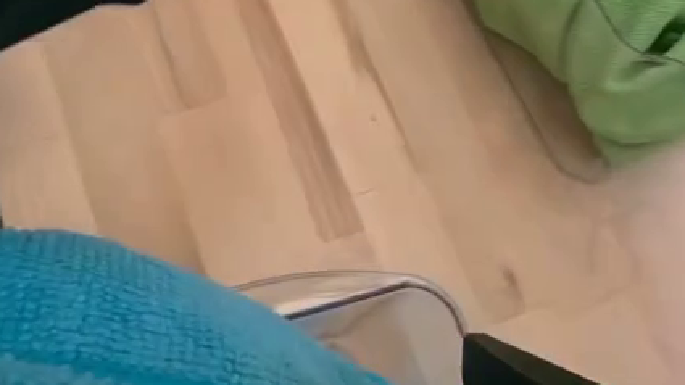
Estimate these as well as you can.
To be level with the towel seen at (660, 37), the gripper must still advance 21 centimeters.
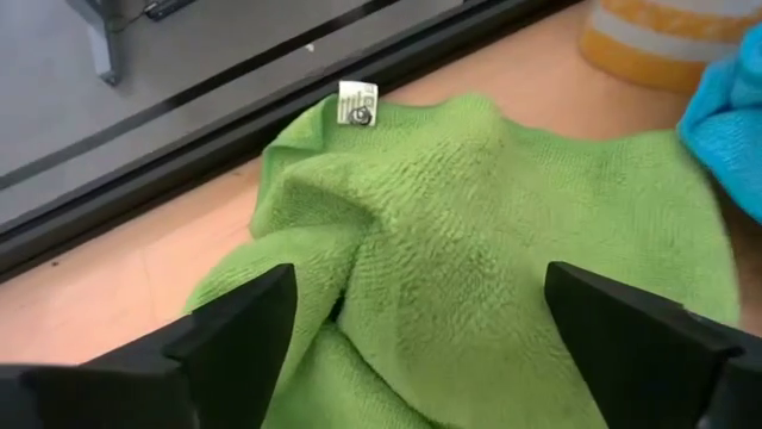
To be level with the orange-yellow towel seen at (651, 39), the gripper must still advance 10 centimeters.
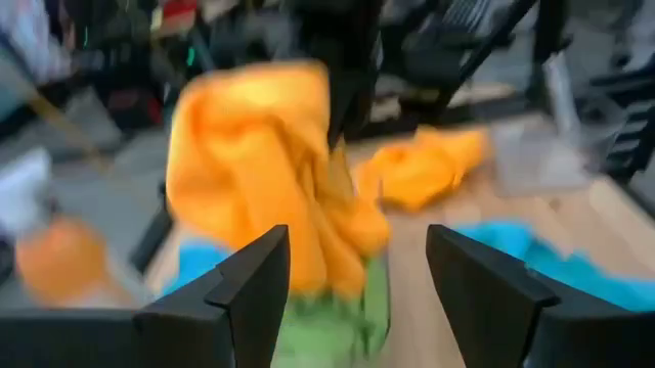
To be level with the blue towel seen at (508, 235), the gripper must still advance 24 centimeters.
